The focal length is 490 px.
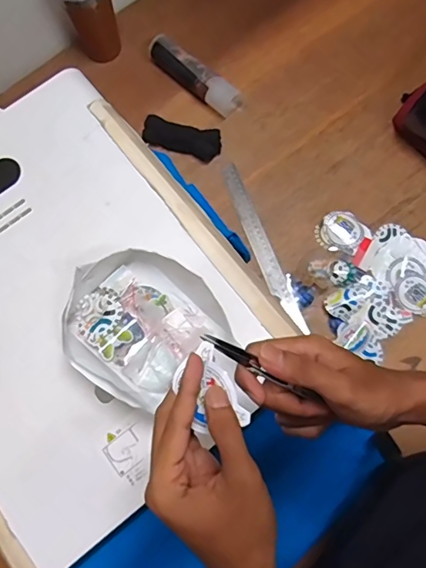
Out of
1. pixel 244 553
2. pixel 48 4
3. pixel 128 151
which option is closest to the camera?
pixel 244 553

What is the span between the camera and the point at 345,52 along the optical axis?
84.3cm

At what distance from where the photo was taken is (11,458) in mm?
531

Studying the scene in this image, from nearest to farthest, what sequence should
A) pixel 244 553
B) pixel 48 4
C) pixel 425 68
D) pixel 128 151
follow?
pixel 244 553, pixel 128 151, pixel 48 4, pixel 425 68

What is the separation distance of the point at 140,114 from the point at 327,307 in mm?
466

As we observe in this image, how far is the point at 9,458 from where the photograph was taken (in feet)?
1.74

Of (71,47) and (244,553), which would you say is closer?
(244,553)

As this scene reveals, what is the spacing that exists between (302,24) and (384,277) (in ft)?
1.50

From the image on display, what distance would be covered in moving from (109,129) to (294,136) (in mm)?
321

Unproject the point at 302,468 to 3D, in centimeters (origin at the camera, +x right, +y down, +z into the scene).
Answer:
(12.7, 26.3, 69.4)

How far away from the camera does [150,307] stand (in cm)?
55.3

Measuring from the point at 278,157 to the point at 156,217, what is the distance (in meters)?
0.29

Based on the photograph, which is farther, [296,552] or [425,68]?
[425,68]

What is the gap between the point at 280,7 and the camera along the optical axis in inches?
32.44

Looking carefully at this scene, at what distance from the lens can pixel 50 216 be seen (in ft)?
1.97

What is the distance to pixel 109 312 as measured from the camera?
1.799 feet

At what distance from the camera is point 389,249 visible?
0.75 metres

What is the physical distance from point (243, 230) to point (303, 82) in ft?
0.96

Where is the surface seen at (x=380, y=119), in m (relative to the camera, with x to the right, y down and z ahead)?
(0.280, -0.276, 0.813)

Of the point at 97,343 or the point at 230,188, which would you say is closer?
the point at 97,343

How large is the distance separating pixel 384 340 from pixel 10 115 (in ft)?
1.96

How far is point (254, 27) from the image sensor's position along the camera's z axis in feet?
2.76

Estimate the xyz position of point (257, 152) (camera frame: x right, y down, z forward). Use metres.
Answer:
(0.073, -0.216, 0.797)
